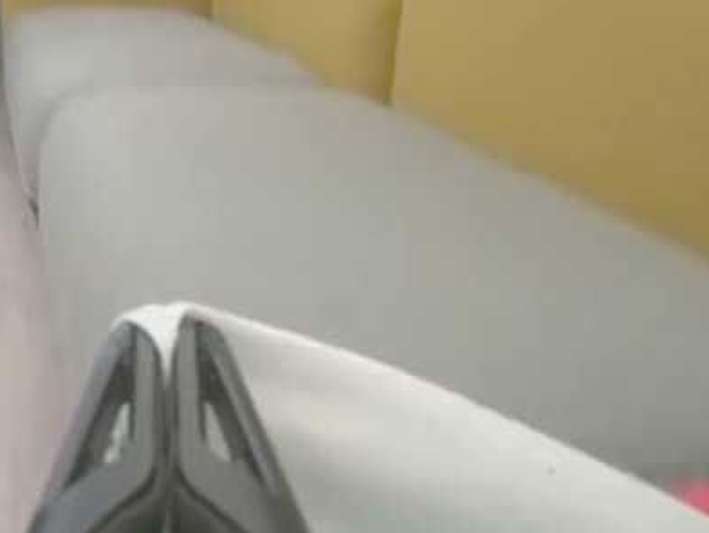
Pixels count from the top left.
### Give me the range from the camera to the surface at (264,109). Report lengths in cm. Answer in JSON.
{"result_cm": 128.4}

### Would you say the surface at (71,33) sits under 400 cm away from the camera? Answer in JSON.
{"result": true}

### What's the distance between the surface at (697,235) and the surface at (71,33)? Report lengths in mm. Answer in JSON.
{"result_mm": 1454}

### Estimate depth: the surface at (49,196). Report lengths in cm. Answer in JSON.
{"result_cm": 121.5}

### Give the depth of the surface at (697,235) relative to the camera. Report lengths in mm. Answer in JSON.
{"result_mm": 977}

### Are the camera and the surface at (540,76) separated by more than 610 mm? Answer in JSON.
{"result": true}

